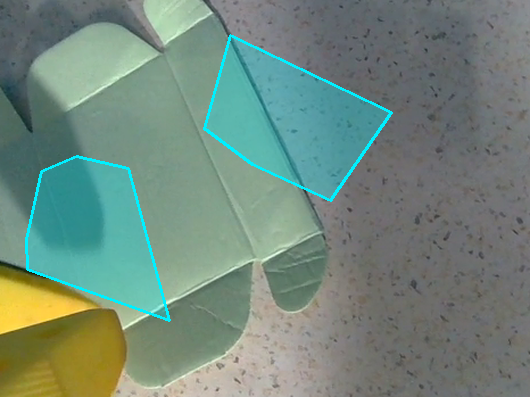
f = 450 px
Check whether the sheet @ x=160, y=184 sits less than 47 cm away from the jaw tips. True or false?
True

